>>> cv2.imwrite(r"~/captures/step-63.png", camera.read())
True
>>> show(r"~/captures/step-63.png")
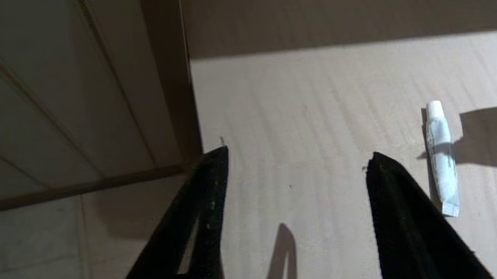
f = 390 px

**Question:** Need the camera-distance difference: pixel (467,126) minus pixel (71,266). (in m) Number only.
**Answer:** -0.656

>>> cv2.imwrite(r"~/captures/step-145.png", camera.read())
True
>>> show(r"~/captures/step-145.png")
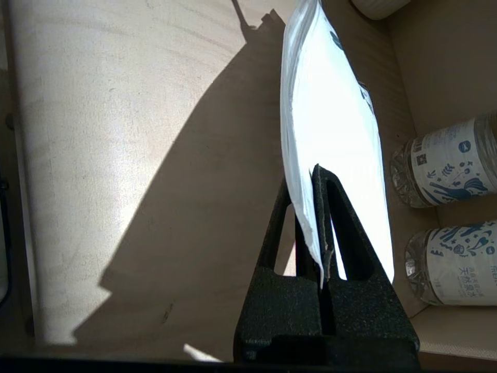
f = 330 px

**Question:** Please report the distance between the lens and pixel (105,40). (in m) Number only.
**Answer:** 0.183

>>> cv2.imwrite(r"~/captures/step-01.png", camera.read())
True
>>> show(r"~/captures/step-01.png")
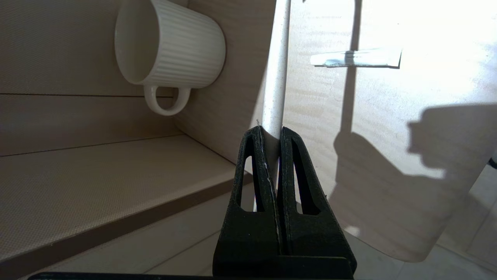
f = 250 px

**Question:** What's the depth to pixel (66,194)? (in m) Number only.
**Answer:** 0.206

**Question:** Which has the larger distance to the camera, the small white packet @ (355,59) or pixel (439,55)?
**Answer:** small white packet @ (355,59)

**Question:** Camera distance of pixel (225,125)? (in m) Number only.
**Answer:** 0.324

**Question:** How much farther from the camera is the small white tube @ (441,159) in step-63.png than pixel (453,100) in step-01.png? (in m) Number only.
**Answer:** 0.047

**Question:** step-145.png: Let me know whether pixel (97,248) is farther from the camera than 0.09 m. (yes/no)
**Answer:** yes

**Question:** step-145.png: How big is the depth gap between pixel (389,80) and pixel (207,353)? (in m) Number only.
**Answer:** 0.194

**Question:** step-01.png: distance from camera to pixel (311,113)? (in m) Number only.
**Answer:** 0.252

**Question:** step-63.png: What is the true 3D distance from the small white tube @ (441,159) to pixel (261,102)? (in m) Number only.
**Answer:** 0.118

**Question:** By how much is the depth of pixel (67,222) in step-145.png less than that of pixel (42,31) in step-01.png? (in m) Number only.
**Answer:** 0.088

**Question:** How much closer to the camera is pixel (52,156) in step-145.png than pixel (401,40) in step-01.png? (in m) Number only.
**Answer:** 0.034

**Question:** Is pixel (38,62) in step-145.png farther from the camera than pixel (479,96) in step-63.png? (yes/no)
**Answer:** no

